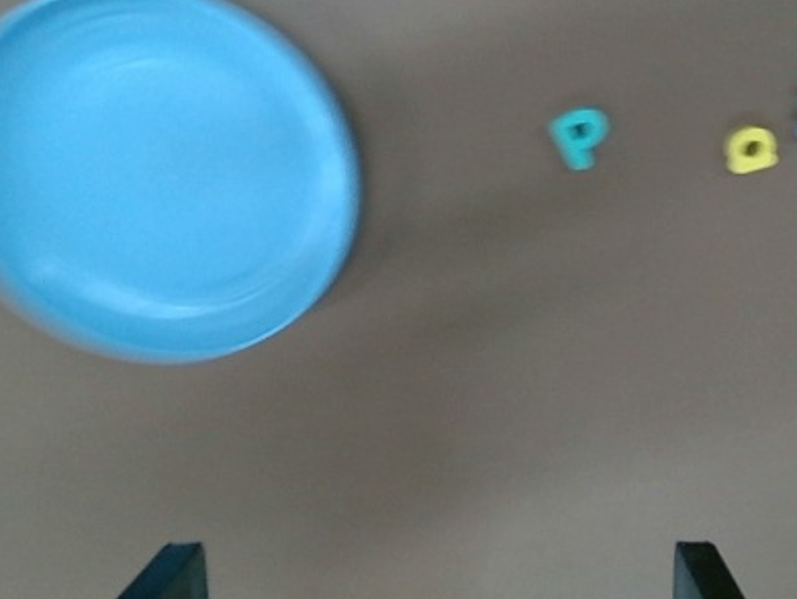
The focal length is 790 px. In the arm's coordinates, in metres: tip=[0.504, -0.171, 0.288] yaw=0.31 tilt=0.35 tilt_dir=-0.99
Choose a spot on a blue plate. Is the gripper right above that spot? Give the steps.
Blue plate: at (144, 164)
Going straight down, the gripper lands at: (417, 151)
Offset right in the image ≈ -0.142 m
Offset up in the image ≈ 0.002 m
Image right, in the arm's axes = (cos(yaw), sin(yaw)) = (cos(0.31), sin(0.31)) = (0.952, 0.305)
Image up, in the arm's axes = (-sin(yaw), cos(yaw)) = (-0.305, 0.952)
Move = offset right · image right + offset up · image up = -0.142 · (0.952, 0.305) + 0.002 · (-0.305, 0.952) = (-0.136, -0.041) m
New position = tip + move = (0.504, -0.171) + (-0.136, -0.041) = (0.368, -0.212) m
Distance to move = √((-0.136)² + (-0.041)²) = 0.142 m
Lined up (within 0.02 m)? 0.142 ≥ 0.02, so no
